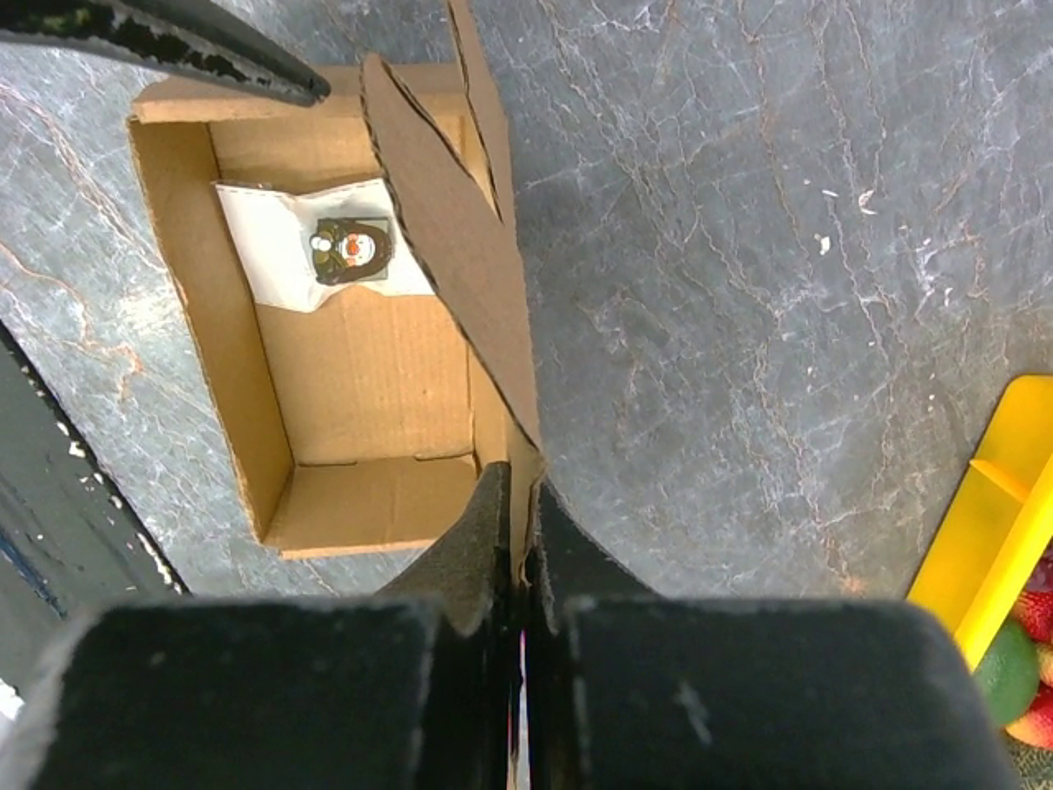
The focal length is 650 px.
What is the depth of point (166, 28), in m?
0.075
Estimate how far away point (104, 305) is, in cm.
26.4
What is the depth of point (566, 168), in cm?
26.2
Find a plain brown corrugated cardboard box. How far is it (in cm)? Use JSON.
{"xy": [367, 407], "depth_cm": 29.3}
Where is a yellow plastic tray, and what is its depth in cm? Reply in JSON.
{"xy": [996, 530], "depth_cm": 33.9}
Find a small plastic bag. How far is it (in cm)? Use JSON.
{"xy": [316, 246], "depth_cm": 23.2}
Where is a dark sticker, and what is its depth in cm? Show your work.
Position in the image: (349, 247)
Edges: (311, 252), (390, 252)
Size in the image = 390 - 311 = 79 px
True size: about 2.9 cm
Distance from the camera = focal length * true size / size in the image = 650 * 2.9 / 79 = 23.9 cm
